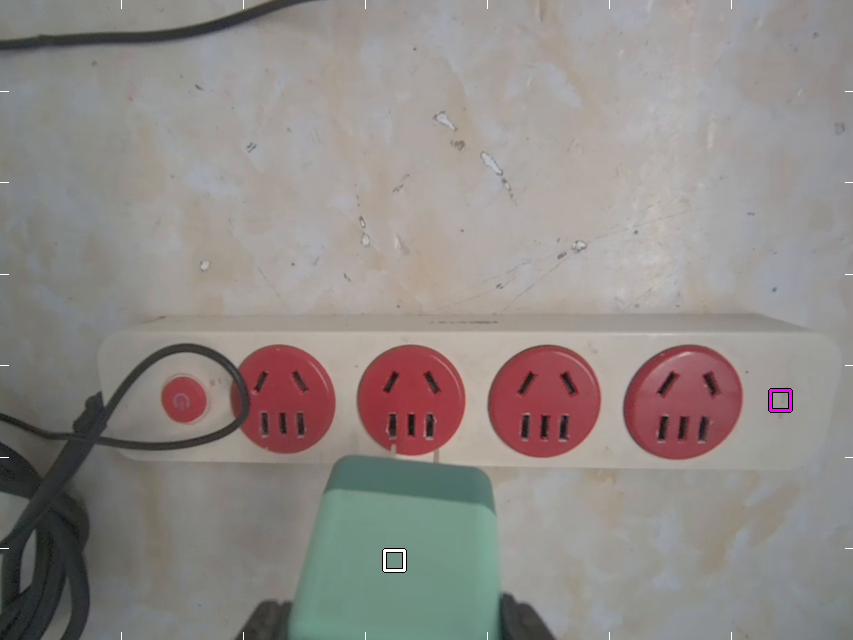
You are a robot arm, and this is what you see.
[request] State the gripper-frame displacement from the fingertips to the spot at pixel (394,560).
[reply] right 0.3 cm, then up 1.3 cm, then forward 0.1 cm
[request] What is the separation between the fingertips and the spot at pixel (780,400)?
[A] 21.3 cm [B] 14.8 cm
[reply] [B]
